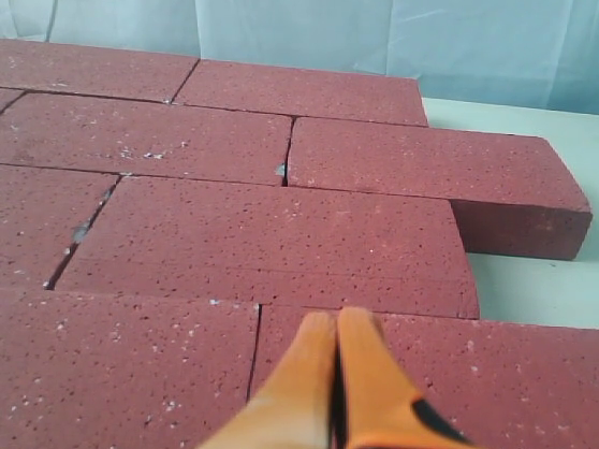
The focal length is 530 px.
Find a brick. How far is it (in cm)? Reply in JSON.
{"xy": [519, 202], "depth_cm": 40.3}
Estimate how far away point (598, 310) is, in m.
0.387
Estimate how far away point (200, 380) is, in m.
0.245
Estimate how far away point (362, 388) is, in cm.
8.4
